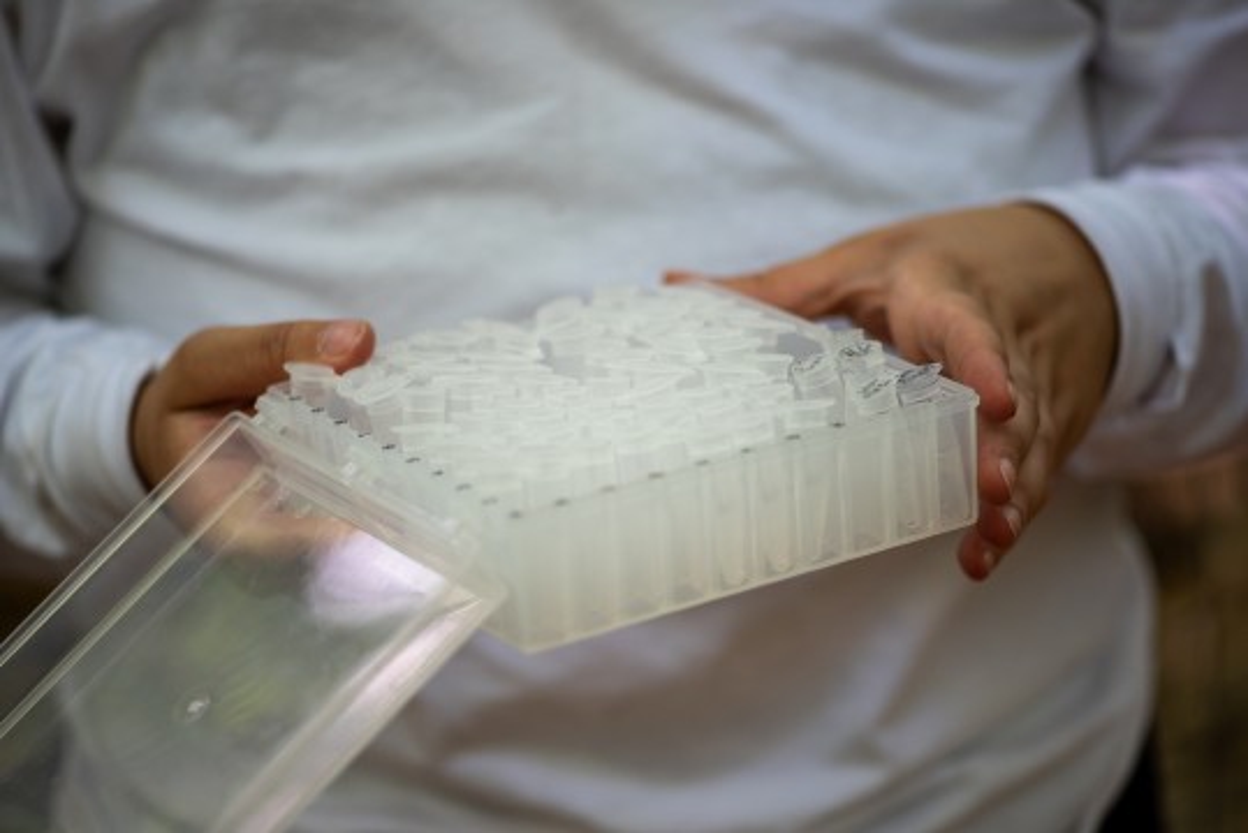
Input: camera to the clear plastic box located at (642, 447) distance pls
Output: 56.5 centimeters
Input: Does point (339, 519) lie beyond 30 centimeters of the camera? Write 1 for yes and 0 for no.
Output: 1
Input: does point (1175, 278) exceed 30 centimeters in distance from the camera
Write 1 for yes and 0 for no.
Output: 1
